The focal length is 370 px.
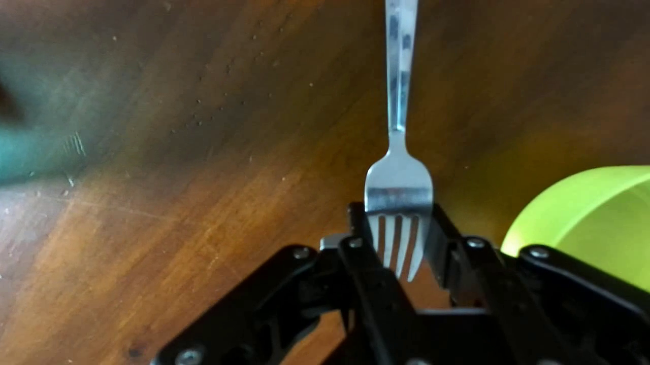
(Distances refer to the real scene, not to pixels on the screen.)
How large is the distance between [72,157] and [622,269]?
28.1 cm

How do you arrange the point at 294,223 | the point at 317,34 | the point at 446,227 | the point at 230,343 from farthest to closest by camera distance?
1. the point at 294,223
2. the point at 317,34
3. the point at 446,227
4. the point at 230,343

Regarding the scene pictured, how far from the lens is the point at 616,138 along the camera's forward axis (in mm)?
180

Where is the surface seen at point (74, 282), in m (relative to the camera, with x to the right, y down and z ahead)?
(-0.130, 0.050, 0.191)

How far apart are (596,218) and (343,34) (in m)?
0.16

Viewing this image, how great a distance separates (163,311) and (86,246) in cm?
5.0

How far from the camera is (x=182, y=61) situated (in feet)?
0.54

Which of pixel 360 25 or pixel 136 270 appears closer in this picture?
pixel 360 25

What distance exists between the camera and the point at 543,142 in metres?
0.18

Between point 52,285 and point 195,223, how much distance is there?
0.08m

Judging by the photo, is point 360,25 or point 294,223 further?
point 294,223

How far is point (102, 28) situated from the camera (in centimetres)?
15.9

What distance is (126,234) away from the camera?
18.5cm

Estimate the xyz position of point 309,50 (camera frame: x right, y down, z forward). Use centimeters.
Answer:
(-0.8, -5.9, 16.4)

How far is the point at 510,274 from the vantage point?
0.10 meters

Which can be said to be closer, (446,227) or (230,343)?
(230,343)

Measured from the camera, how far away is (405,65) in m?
0.15

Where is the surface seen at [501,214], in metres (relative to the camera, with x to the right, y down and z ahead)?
(0.088, 0.015, 0.189)

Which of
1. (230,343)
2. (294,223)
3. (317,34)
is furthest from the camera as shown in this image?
(294,223)

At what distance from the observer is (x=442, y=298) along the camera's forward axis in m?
0.20

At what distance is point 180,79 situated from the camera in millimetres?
165

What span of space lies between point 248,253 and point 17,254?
0.375 ft

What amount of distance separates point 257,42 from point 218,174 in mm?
63
